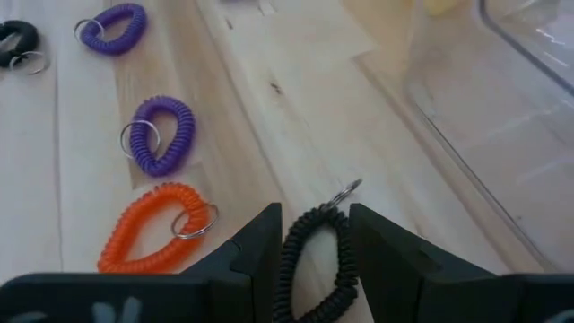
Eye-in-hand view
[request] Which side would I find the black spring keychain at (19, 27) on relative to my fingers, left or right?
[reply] Left.
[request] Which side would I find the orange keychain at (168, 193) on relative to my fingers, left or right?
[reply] Left.
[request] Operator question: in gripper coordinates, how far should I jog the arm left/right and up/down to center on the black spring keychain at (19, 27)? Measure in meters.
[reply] Left: 0.237 m and up: 0.077 m.
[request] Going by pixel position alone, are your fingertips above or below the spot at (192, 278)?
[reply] Above.
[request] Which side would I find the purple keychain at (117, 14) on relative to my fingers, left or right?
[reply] Left.
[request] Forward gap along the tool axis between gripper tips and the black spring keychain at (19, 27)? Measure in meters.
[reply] About 0.172 m.
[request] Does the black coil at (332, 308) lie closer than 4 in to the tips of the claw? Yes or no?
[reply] Yes.
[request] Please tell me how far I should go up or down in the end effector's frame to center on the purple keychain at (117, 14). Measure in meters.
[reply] Up: 0.086 m.
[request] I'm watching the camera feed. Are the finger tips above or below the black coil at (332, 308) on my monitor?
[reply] Above.
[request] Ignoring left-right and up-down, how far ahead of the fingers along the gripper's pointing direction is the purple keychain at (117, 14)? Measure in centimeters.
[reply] About 16.7 cm.
